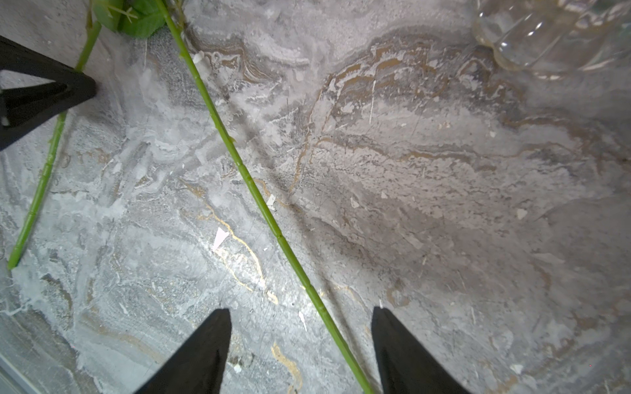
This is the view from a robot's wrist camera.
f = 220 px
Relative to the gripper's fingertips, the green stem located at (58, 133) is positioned 0.22 metres left, 0.04 metres up and 0.14 metres forward.
